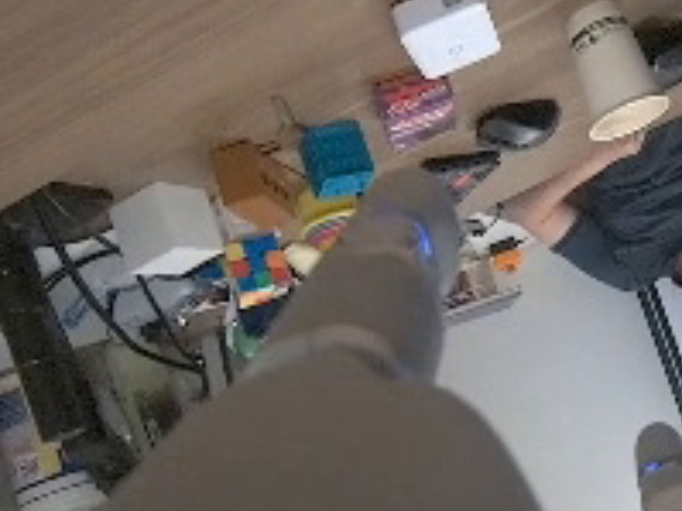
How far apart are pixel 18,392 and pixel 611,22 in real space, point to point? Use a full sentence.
The distance separating pixel 18,392 and pixel 611,22 is roughly 103.7 cm.
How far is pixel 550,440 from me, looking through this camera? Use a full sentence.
Pixel 550,440 lies at roughly 227.4 cm from the camera.
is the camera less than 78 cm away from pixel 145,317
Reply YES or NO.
NO.
